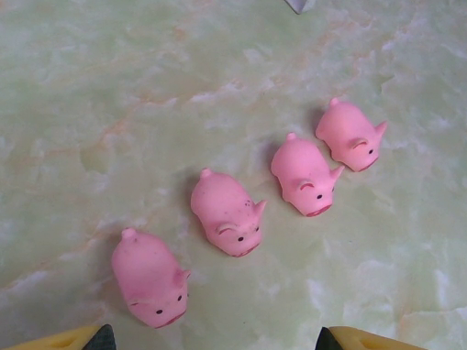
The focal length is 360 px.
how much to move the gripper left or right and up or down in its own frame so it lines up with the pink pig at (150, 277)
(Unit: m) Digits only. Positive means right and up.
[-0.031, -0.037]
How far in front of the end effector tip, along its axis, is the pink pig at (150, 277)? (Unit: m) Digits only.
0.061
